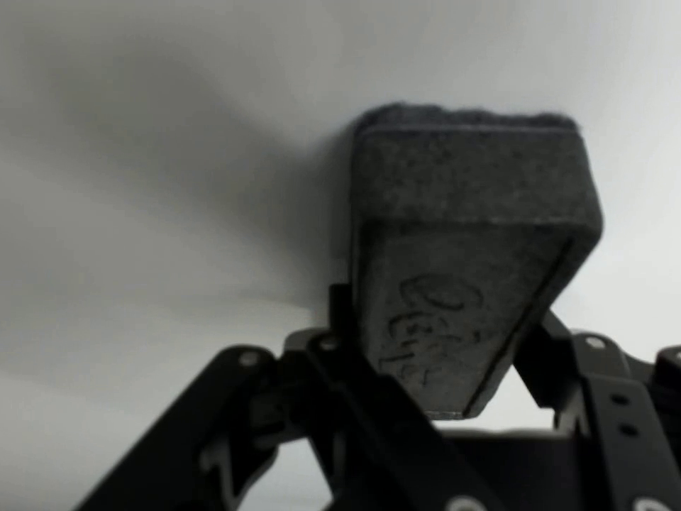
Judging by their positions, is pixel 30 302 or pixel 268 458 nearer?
pixel 268 458

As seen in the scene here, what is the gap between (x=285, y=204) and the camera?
13.9 centimetres

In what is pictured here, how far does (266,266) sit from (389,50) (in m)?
0.081

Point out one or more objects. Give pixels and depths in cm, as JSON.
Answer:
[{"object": "eraser", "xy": [477, 177], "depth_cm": 10.2}]

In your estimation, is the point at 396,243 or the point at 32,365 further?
the point at 32,365

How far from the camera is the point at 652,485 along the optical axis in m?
0.074

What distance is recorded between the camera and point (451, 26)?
9.8 centimetres

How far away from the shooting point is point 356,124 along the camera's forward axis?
0.388 ft

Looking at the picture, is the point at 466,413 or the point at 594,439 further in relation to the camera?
the point at 466,413

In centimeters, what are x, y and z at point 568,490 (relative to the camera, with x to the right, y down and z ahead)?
(3.6, 3.7, 8.3)

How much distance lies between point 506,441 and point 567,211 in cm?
4.4

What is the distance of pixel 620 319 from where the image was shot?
192mm

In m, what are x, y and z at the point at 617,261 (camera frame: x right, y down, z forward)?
(0.086, 0.002, 0.162)

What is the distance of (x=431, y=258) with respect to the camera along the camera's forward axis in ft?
0.349

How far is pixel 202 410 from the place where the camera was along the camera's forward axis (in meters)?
0.098

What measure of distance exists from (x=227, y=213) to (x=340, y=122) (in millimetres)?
43

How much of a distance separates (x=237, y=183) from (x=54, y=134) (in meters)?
0.043

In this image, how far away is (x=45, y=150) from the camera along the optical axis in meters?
0.123
